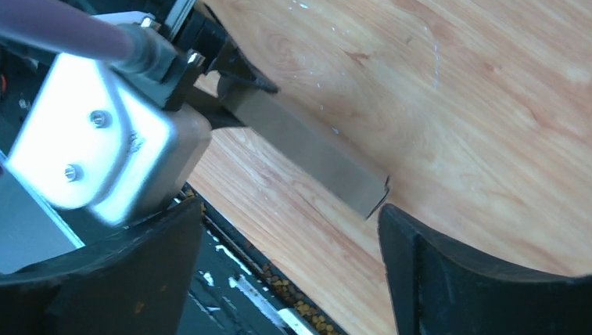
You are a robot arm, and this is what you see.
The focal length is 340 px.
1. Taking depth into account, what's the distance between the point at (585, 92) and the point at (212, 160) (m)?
The distance is about 0.333 m.
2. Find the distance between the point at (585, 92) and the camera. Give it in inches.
The depth is 10.3 in.
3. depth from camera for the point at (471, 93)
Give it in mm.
About 283 mm.
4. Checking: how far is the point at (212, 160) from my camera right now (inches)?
I'd estimate 13.6 in.
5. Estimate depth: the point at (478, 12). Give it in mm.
About 281 mm.
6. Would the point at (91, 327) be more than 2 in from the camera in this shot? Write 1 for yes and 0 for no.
1
